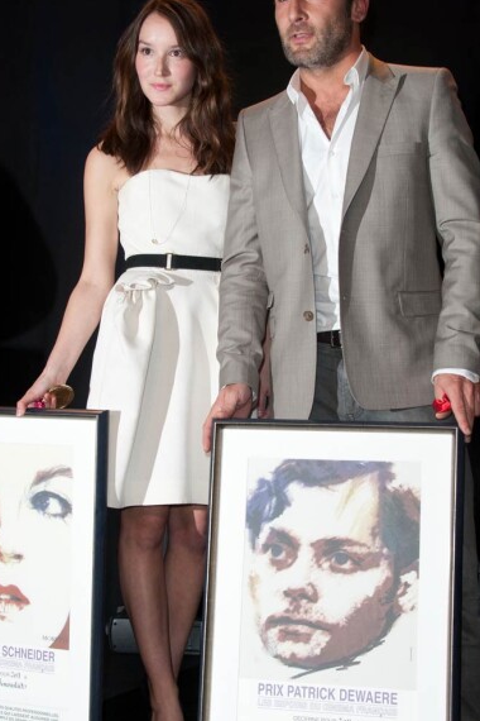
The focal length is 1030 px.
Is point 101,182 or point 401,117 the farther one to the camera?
point 101,182

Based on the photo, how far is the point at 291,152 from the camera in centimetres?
221

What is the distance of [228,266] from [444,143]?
0.54 m

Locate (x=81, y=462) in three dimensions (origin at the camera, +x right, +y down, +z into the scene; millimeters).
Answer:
(-333, 214, 2164)

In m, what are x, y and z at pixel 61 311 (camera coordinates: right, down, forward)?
(-0.68, -0.18, 3.92)

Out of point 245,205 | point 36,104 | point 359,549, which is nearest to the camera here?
point 359,549

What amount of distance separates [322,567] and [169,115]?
125cm

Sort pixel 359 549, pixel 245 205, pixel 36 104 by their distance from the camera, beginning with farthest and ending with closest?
pixel 36 104
pixel 245 205
pixel 359 549

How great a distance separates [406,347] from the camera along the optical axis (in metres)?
2.10

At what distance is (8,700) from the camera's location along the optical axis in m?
2.17

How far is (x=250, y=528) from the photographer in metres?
1.96

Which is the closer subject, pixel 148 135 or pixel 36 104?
pixel 148 135

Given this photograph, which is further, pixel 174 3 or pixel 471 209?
pixel 174 3

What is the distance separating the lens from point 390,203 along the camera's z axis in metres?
2.11

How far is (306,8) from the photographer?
7.23 ft

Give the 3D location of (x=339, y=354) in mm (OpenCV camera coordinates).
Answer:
(208, -12, 2173)

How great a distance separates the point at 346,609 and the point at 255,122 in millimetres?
1087

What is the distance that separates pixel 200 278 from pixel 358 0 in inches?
28.2

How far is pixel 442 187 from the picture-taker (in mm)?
2123

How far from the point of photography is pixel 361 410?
214 cm

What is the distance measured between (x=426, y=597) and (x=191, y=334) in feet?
2.87

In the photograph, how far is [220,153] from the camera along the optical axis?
2.58 m

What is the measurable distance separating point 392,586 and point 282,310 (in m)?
0.63
